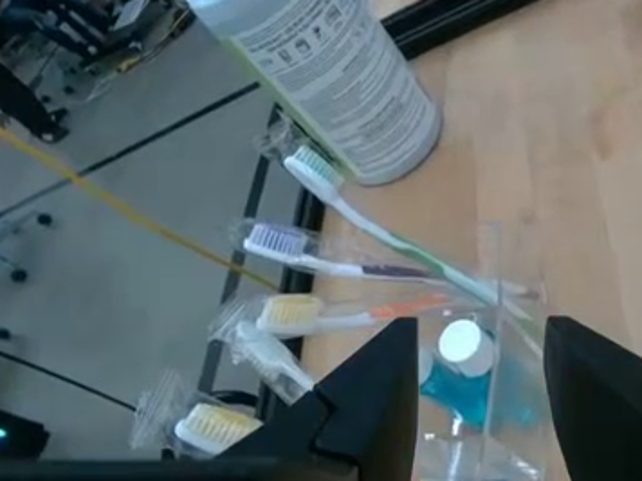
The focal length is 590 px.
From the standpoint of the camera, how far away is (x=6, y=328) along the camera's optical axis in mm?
3035

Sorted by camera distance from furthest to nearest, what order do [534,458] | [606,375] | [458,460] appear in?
[458,460], [534,458], [606,375]

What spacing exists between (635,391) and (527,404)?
0.278 metres

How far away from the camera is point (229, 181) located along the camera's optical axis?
99.11 inches

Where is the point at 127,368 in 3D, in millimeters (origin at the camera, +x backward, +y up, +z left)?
(-2210, -451, 667)

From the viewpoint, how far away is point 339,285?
19.27 inches

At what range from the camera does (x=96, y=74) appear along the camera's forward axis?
4573 millimetres

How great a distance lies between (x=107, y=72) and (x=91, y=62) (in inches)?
6.42

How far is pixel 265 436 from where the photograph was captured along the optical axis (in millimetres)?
66

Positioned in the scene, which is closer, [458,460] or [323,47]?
[458,460]

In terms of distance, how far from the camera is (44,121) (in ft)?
14.135

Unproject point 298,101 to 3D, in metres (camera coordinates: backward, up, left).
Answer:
(-0.464, 0.108, 0.016)

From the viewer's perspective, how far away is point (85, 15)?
4.377 meters

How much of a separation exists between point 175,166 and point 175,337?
1056 mm

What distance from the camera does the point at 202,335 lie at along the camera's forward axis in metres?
2.040

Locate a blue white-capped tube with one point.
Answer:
[458, 352]

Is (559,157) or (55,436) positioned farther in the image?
(55,436)

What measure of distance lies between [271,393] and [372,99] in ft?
0.780
